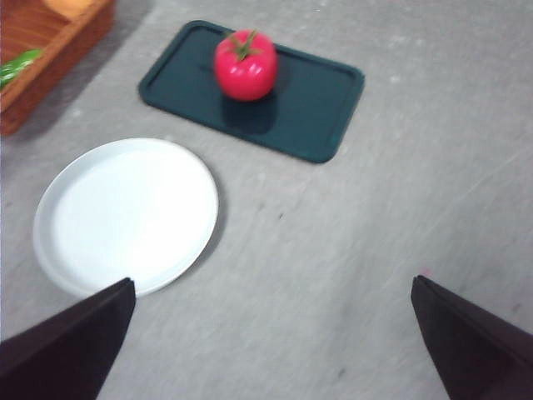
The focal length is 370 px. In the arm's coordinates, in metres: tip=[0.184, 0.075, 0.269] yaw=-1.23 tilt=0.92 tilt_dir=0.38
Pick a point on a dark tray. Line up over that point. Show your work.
Dark tray: pixel (301, 120)
Where the gripper would land: (286, 379)
Gap right in the picture: about 0.023 m
Gap up in the picture: about 0.288 m
Picture right, in the arm's axes = (cos(yaw), sin(yaw)) = (cos(-1.23), sin(-1.23)) = (0.334, -0.942)
Picture up, in the arm's axes = (-sin(yaw), cos(yaw)) = (0.942, 0.334)
Move = gap right * picture right + gap up * picture up = 0.023 * (0.334, -0.942) + 0.288 * (0.942, 0.334) = (0.279, 0.075) m
Target = tip + move = (0.184, 0.075) + (0.279, 0.075) = (0.463, 0.150) m
Distance to move = sqrt(0.279^2 + 0.075^2) = 0.289 m
Lined up before moving (within 0.02 m)? 0.289 >= 0.02, so no
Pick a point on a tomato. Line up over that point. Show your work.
Tomato: pixel (245, 56)
Where the gripper would land: (286, 379)
Gap right in the picture: about -0.041 m
Gap up in the picture: about 0.321 m
Picture right, in the arm's axes = (cos(yaw), sin(yaw)) = (cos(-1.23), sin(-1.23)) = (0.334, -0.942)
Picture up, in the arm's axes = (-sin(yaw), cos(yaw)) = (0.942, 0.334)
Move = gap right * picture right + gap up * picture up = -0.041 * (0.334, -0.942) + 0.321 * (0.942, 0.334) = (0.289, 0.146) m
Target = tip + move = (0.184, 0.075) + (0.289, 0.146) = (0.473, 0.221) m
Distance to move = sqrt(0.289^2 + 0.146^2) = 0.324 m
Lined up before moving (within 0.02 m)? 0.324 >= 0.02, so no
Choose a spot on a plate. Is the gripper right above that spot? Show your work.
Plate: pixel (130, 212)
Where the gripper would land: (286, 379)
Gap right in the picture: about -0.166 m
Gap up in the picture: about 0.161 m
Picture right, in the arm's axes = (cos(yaw), sin(yaw)) = (cos(-1.23), sin(-1.23)) = (0.334, -0.942)
Picture up, in the arm's axes = (-sin(yaw), cos(yaw)) = (0.942, 0.334)
Move = gap right * picture right + gap up * picture up = -0.166 * (0.334, -0.942) + 0.161 * (0.942, 0.334) = (0.096, 0.210) m
Target = tip + move = (0.184, 0.075) + (0.096, 0.210) = (0.280, 0.285) m
Distance to move = sqrt(0.096^2 + 0.210^2) = 0.231 m
Lined up (within 0.02 m)? 0.231 >= 0.02, so no
